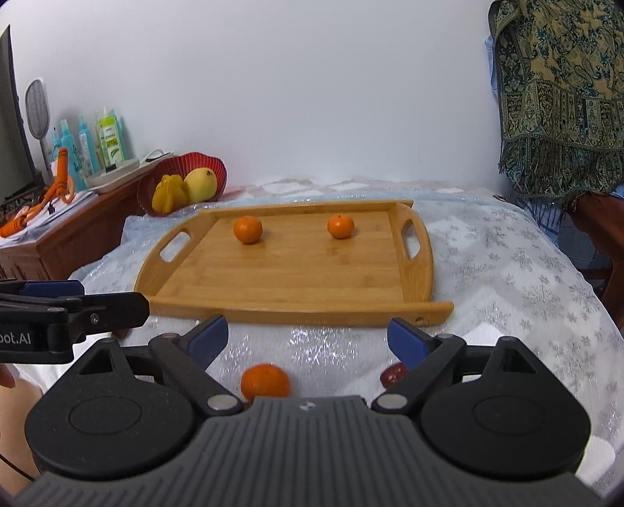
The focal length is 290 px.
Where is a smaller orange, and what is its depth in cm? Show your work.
Position in the image: (248, 227)
Opposite edges: (235, 222), (260, 237)
Apparent size = sqrt((260 - 235)^2 + (237 - 222)^2) = 29 px
True size: about 4.2 cm
Distance from the camera = focal length * true size / apparent size = 290 * 4.2 / 29 = 42.0 cm
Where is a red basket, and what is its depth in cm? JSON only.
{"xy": [183, 164], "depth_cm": 67.6}
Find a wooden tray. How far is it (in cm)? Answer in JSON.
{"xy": [300, 275], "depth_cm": 34.0}
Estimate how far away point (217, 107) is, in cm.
71.6
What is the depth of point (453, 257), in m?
0.35
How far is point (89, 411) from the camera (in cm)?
4.2
